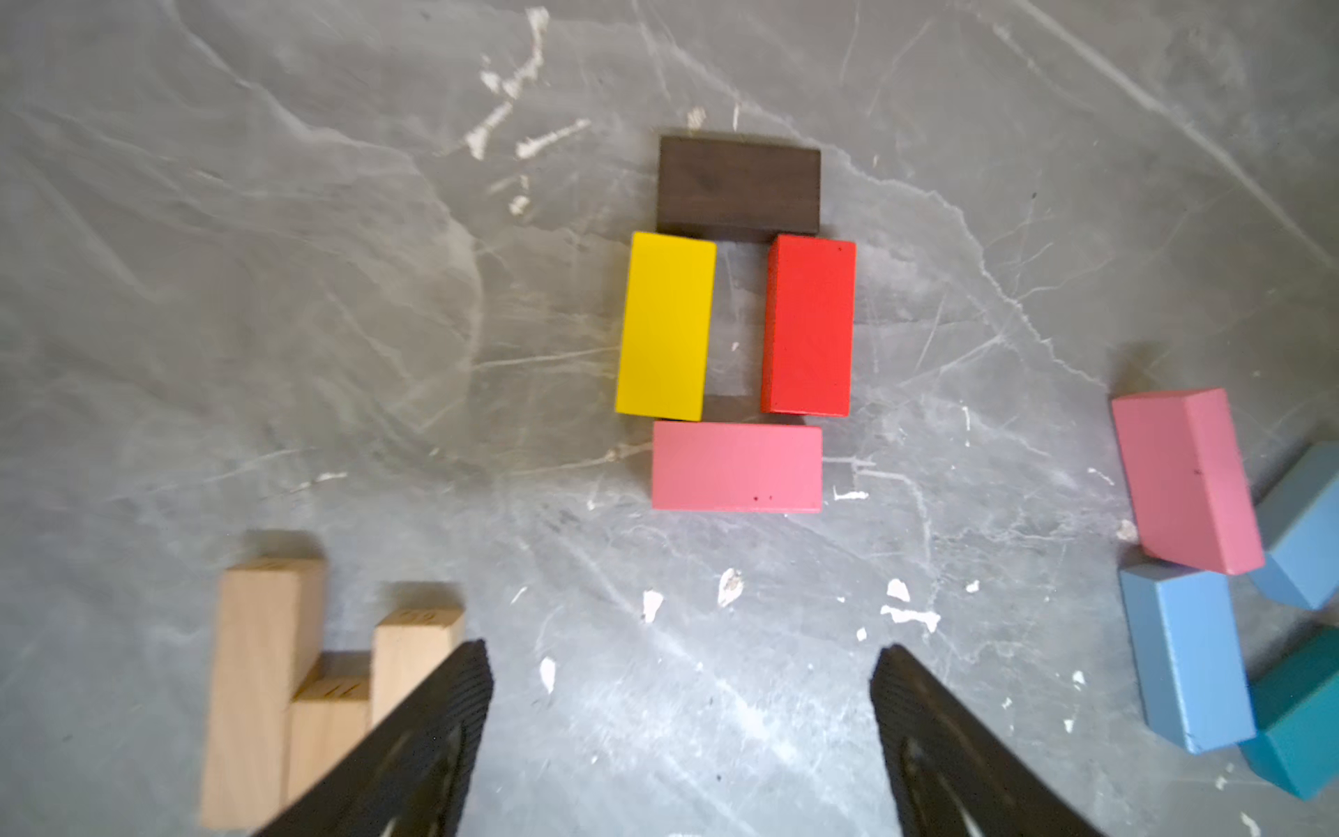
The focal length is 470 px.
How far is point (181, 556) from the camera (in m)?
0.162
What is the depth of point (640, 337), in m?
0.163
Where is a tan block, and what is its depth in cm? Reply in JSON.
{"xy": [272, 591], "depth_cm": 15.1}
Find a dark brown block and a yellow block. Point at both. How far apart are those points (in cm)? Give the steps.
Dark brown block: at (736, 190), depth ~ 16.9 cm
Yellow block: at (671, 271), depth ~ 16.5 cm
Gap in the image plane ~ 3.7 cm
Depth gap = 16.9 - 16.5 = 0.4 cm
Distance = sqrt(gap in the image plane**2 + depth gap**2) = sqrt(3.7**2 + 0.4**2) = 3.7 cm
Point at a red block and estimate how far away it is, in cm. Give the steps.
Pixel: (811, 266)
Edges: (805, 413), (812, 238)
Size in the image = sqrt((812 - 805)**2 + (413 - 238)**2) = 175 px
Actual size ~ 6.0 cm
Distance = focal length * actual size / size in the image = 470 * 6.0 / 175 = 16.1 cm
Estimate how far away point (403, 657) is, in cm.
15.3
